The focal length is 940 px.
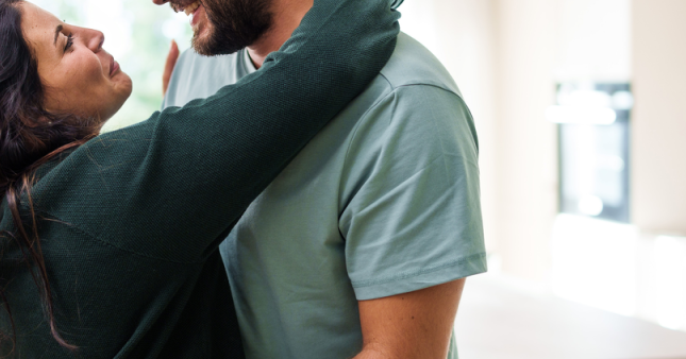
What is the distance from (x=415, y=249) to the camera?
1.09m

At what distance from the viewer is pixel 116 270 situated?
1069 millimetres

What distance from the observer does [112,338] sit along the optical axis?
43.4 inches

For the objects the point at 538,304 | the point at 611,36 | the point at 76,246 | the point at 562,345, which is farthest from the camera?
the point at 611,36

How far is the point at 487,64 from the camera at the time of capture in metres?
5.49

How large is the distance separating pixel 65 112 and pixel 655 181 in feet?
11.9

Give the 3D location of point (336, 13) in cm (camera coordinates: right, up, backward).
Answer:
(-1, 21, -117)

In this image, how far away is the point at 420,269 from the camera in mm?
1086

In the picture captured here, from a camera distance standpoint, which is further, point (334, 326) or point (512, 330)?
point (512, 330)

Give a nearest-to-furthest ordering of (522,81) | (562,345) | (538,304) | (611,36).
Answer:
(562,345) → (538,304) → (611,36) → (522,81)

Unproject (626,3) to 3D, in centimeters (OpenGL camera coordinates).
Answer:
(128, 79, -433)

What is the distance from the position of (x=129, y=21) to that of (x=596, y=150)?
2489 mm

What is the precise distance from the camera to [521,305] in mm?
2382

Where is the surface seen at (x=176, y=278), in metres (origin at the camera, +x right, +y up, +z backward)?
(-0.20, -0.12, -1.10)

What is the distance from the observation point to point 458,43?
5436 mm

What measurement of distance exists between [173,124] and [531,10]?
440 cm

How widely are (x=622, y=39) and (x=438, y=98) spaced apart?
136 inches

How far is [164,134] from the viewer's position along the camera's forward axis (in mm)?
1066

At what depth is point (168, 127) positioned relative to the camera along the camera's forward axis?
1.07 metres

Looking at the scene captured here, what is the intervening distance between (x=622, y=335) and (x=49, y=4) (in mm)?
3758

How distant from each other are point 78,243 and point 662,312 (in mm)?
3655

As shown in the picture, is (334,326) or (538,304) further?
(538,304)

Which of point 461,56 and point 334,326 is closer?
point 334,326
